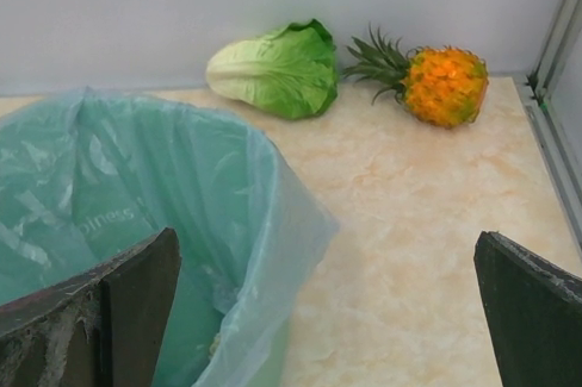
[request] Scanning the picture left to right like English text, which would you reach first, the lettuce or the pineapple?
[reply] The lettuce
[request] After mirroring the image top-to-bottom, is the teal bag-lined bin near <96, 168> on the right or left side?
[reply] Left
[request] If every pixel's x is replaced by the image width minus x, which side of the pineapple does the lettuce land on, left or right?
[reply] Right
